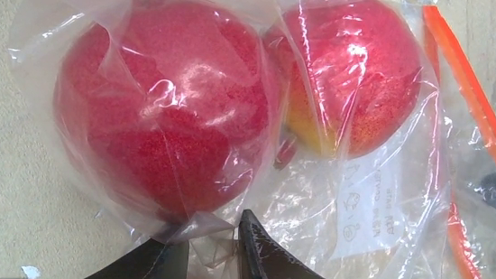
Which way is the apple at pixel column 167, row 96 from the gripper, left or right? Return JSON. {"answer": "left"}
